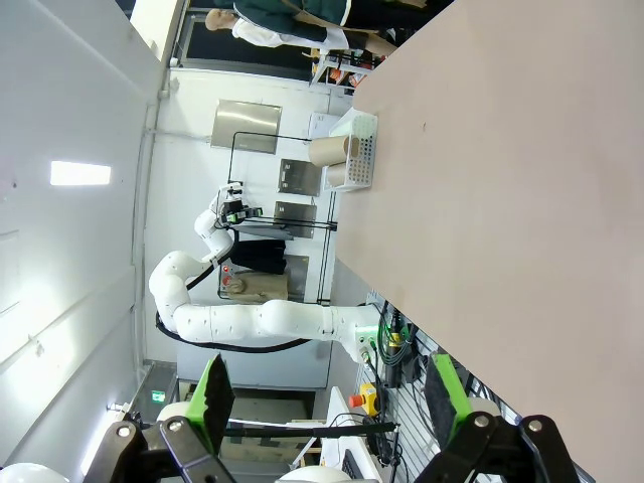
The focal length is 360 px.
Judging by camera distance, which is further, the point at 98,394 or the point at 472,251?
the point at 98,394

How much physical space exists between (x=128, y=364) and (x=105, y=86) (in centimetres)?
302.3

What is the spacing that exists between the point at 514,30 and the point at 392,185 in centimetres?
45.1

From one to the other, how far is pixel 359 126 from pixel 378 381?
70.9 centimetres

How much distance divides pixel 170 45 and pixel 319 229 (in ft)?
9.702

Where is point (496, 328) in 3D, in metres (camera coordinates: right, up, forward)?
(0.211, -0.091, 0.405)

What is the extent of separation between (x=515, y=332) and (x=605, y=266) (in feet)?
0.465

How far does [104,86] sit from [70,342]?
2.046 m

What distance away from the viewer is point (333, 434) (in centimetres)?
75.6

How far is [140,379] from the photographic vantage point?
13.651 ft

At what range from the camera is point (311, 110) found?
4.138 m

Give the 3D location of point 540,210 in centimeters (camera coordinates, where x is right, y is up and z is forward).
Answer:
(23.6, 4.7, 34.5)

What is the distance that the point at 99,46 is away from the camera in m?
2.012

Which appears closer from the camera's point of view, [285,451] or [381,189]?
[381,189]

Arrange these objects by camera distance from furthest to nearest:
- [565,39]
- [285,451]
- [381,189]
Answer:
[285,451], [381,189], [565,39]

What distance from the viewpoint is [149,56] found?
10.110 feet

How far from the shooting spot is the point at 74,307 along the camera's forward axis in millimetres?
2378

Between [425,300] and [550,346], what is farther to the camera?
[425,300]

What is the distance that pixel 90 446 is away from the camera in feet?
8.267

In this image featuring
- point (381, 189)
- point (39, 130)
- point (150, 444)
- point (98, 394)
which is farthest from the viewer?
point (98, 394)

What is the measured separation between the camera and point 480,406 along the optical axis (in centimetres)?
9.7

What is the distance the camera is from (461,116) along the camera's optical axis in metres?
0.513

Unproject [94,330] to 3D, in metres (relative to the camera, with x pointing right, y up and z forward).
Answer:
(-2.060, -0.688, 2.767)
